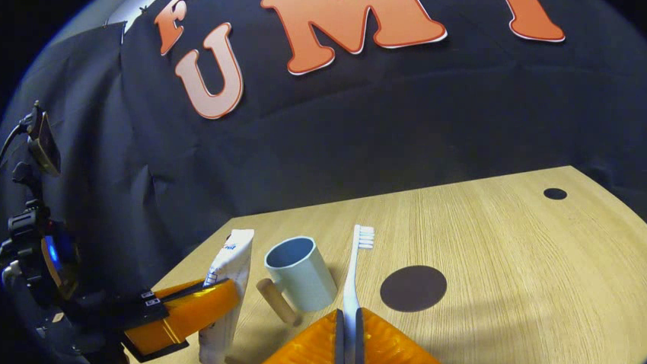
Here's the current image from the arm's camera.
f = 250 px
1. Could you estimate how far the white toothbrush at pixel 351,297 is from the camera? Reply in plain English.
The camera's distance to the white toothbrush at pixel 351,297 comes out to 0.140 m.
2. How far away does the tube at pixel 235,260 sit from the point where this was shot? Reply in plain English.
In camera coordinates, the tube at pixel 235,260 has a depth of 0.215 m.
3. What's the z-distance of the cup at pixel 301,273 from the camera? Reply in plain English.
The distance from the camera to the cup at pixel 301,273 is 0.264 m.
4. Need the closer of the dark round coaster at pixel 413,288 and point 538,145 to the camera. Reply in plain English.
Checking the dark round coaster at pixel 413,288 against point 538,145, the one with less depth is the dark round coaster at pixel 413,288.
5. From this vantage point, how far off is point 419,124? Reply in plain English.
From the lens, point 419,124 is about 0.501 m away.
